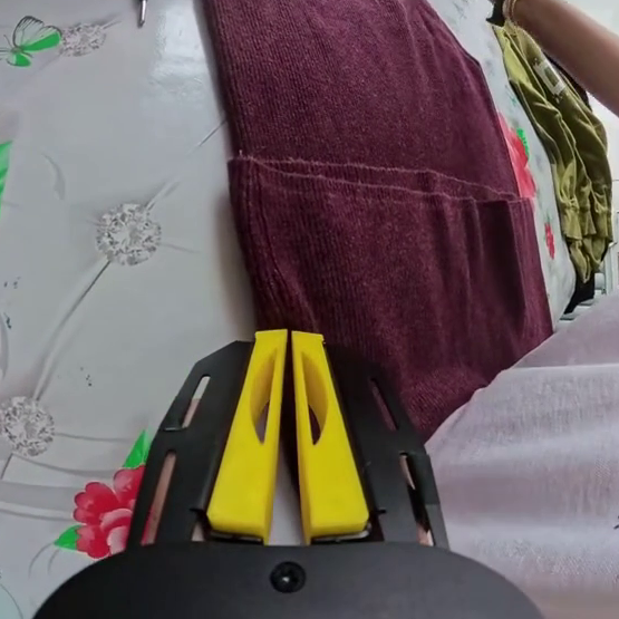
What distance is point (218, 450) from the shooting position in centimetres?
7.1

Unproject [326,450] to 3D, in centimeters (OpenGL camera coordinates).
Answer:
(0.5, -3.6, -7.5)

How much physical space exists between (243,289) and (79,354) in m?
0.098

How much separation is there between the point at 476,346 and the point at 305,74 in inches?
11.64

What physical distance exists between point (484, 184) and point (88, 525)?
0.486m

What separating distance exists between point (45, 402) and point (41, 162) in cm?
12.6

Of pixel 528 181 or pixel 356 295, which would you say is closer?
pixel 356 295

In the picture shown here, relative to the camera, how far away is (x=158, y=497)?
58 millimetres

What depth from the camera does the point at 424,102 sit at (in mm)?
279

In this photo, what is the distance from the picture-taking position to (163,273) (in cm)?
15.7

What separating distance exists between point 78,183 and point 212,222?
0.258 ft

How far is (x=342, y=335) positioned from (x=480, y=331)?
0.625 ft

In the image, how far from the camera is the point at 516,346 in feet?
1.146

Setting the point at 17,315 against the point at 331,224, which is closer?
the point at 17,315

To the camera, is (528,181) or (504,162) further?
(528,181)

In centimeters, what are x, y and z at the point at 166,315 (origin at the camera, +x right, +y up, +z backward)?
(-7.7, -0.2, -15.7)

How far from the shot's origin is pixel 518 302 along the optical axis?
1.139 ft

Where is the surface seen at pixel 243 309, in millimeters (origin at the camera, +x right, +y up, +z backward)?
(-39, 0, -182)

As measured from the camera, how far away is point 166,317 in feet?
0.516

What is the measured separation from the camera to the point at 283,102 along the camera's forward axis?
0.189 m

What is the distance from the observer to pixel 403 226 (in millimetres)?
237

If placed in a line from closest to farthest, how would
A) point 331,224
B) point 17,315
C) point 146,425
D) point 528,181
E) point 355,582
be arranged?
point 355,582 < point 17,315 < point 146,425 < point 331,224 < point 528,181

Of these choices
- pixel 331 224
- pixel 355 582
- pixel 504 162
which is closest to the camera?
pixel 355 582
